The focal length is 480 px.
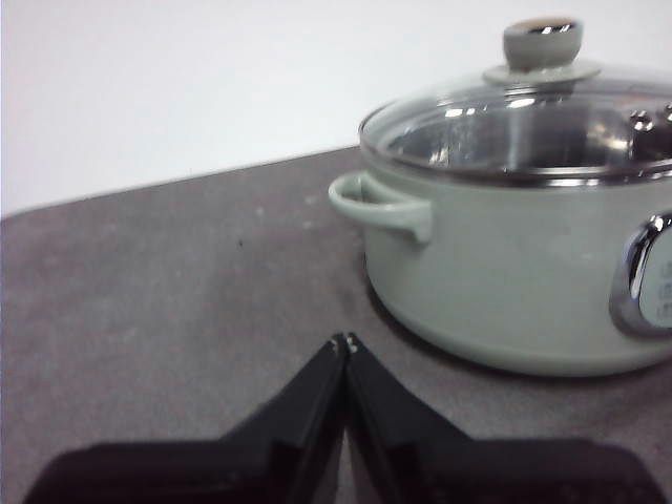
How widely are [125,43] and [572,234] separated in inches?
25.99

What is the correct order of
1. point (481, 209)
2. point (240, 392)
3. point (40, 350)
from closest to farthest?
point (481, 209)
point (240, 392)
point (40, 350)

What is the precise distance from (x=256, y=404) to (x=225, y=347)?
7.0cm

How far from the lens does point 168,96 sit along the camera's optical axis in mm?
707

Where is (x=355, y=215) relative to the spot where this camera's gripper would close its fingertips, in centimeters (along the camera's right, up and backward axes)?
(0.6, 4.7, -12.9)

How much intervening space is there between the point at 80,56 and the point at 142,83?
3.25 inches

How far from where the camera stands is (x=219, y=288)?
440mm

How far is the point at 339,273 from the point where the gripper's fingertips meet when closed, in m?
0.303

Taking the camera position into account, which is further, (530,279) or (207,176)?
(207,176)

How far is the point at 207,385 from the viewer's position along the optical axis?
0.329 m

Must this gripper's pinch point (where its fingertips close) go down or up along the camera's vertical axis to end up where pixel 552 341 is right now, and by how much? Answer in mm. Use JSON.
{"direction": "down", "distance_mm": 21}

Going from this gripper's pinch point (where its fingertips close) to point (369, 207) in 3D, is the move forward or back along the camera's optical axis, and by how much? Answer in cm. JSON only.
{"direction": "forward", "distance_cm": 12.6}

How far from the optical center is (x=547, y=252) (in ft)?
0.767

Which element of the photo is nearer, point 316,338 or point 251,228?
point 316,338

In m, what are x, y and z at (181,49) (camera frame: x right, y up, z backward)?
(-0.231, 0.289, -0.682)

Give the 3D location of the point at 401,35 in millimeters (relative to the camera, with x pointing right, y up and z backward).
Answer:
(90, 338, -743)

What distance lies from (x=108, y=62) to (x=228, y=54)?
0.538ft

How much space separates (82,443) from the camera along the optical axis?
297mm

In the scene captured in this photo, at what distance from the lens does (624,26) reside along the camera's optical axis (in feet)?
2.703

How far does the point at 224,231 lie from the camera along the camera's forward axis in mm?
554

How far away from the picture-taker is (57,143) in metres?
0.695

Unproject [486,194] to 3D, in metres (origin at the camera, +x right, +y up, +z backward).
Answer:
(0.070, 0.028, -0.234)

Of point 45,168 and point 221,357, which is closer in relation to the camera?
point 221,357

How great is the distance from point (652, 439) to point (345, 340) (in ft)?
0.712

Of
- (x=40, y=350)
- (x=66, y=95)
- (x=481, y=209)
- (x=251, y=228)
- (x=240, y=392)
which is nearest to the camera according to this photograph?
(x=481, y=209)

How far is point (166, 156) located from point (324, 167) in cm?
25.2

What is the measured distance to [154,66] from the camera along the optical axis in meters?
0.684
